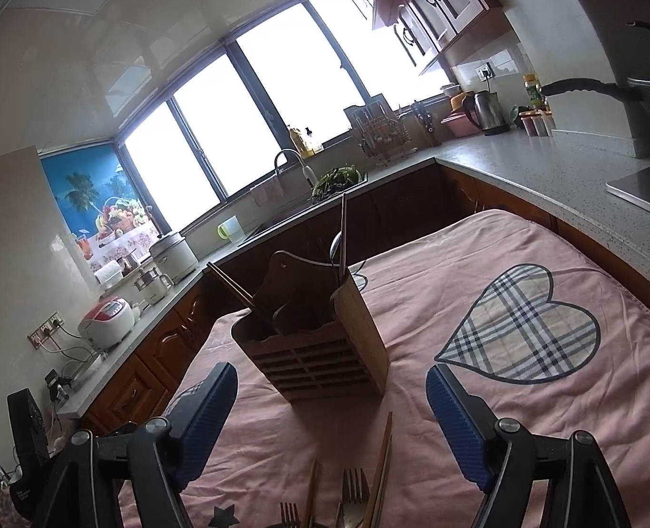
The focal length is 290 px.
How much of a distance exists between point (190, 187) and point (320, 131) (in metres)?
1.176

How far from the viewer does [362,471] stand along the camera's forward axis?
0.216m

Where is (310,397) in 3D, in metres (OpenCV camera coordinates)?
(-0.020, 0.171, 0.350)

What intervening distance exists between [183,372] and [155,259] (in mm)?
822

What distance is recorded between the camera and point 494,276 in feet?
1.248

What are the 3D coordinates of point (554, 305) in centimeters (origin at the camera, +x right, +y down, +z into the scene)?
(27.0, 4.3, 26.3)

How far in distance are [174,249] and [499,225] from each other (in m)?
1.772

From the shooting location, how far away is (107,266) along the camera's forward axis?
1553 mm

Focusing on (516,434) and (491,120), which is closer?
(516,434)

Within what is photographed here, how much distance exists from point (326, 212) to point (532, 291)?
46.27 inches

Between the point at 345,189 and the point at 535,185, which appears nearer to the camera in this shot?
the point at 535,185

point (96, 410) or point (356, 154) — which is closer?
point (96, 410)

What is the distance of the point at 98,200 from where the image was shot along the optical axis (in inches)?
68.57

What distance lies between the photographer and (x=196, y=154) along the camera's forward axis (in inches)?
82.50

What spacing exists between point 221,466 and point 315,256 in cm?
125.7

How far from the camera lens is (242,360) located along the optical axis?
1.749 feet

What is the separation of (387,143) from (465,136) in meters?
0.456

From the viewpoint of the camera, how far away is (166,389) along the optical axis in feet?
3.576

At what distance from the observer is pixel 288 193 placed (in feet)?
6.337

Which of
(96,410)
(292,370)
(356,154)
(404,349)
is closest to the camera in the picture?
(292,370)

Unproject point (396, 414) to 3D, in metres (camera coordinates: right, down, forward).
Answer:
(0.075, 0.158, 0.273)

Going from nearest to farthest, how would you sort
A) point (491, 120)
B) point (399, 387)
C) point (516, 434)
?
point (516, 434) < point (399, 387) < point (491, 120)

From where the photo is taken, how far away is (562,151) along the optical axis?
54.1cm
